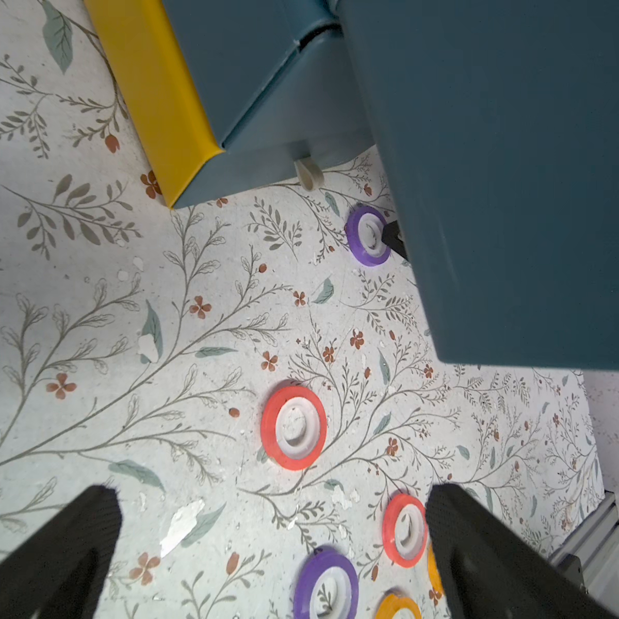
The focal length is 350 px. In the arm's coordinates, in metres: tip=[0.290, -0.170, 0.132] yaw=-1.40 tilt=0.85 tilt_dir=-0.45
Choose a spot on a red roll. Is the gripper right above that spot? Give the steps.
Red roll: pixel (294, 426)
Spot straight below the gripper: (158, 437)
Gap right in the image: about 0.096 m
Gap up in the image: about -0.001 m
Image right, in the arm's axes = (cos(yaw), sin(yaw)) = (cos(-1.40), sin(-1.40)) = (0.170, -0.985)
Image up, in the arm's axes = (-sin(yaw), cos(yaw)) = (0.985, 0.170)
Move = gap right * image right + gap up * image up = 0.096 * (0.170, -0.985) + (-0.001) * (0.985, 0.170) = (0.015, -0.095) m
Target = tip + move = (0.290, -0.170) + (0.015, -0.095) = (0.305, -0.265) m
Distance to move = sqrt(0.015^2 + (-0.095)^2) = 0.096 m
Lined up (within 0.02 m)? 0.096 >= 0.02, so no
